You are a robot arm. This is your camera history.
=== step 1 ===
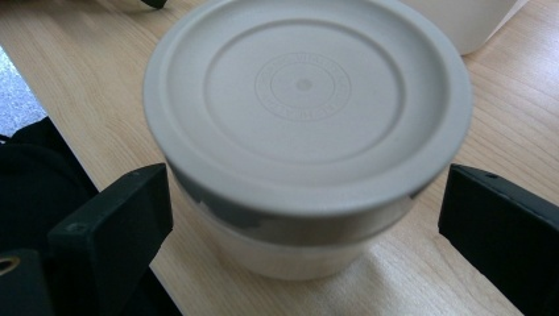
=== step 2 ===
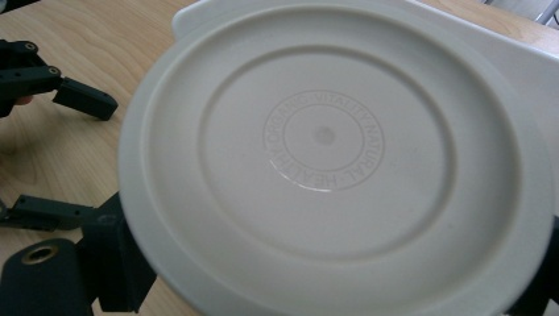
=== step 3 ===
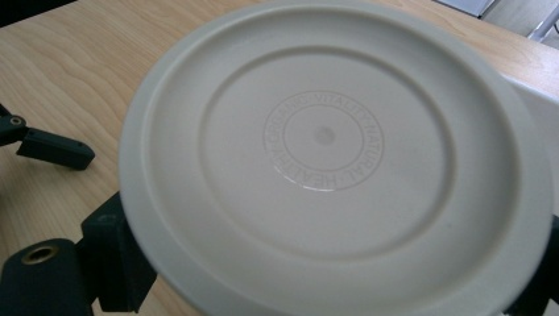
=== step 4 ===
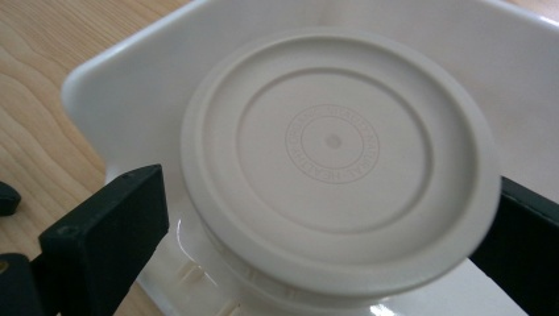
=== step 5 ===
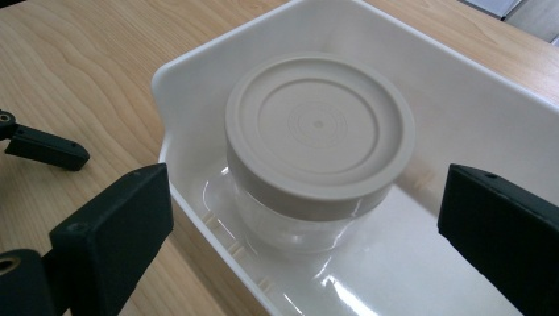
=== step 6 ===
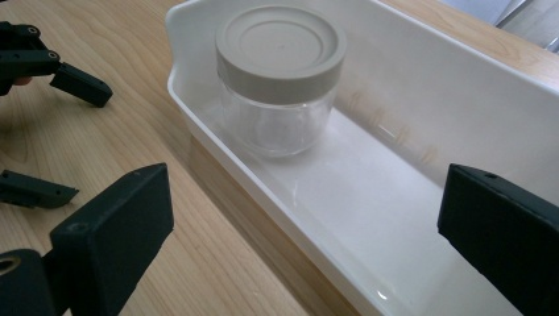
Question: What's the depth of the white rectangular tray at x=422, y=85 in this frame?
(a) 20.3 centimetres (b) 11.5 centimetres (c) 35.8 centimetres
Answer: a

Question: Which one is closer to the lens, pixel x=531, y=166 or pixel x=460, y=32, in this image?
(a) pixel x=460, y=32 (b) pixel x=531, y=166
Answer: b

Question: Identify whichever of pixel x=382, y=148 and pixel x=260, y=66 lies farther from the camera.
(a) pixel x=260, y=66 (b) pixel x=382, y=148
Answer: b

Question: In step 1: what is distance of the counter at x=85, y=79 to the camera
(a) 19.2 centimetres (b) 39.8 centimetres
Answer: a

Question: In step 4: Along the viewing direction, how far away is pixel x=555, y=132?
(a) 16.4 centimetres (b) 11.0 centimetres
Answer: b

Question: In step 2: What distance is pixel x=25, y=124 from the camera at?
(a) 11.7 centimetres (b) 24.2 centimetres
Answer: b

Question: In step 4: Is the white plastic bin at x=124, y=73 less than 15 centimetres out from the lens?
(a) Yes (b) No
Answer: a

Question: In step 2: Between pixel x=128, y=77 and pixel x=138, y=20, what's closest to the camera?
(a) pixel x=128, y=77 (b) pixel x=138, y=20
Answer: a

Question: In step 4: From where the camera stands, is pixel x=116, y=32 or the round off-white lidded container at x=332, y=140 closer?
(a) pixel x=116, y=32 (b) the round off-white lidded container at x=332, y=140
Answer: b

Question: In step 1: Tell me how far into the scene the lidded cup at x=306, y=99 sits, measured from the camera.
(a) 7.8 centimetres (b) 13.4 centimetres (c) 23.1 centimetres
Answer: a

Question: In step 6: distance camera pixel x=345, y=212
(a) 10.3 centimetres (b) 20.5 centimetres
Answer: b

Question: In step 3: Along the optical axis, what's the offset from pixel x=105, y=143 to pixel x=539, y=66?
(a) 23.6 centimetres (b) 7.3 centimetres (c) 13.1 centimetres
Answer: b

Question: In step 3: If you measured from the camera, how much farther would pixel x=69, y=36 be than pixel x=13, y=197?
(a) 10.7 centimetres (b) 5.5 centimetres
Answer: a

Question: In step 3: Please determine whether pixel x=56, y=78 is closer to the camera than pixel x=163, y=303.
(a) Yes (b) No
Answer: b

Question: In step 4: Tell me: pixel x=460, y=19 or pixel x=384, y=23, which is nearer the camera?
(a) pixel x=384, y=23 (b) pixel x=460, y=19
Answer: b

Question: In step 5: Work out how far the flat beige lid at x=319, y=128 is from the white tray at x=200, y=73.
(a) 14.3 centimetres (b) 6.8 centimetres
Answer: b

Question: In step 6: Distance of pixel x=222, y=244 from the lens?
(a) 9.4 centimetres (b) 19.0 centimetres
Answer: b

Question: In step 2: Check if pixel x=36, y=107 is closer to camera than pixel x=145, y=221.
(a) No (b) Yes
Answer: a

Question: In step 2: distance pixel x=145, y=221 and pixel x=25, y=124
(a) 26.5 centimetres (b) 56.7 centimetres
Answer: a

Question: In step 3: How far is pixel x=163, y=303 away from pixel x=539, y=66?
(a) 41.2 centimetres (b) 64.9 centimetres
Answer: a

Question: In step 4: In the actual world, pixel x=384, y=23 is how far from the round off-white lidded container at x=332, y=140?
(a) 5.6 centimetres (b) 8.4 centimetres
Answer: b

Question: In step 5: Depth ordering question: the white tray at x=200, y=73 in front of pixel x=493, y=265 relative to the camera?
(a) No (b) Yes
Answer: a

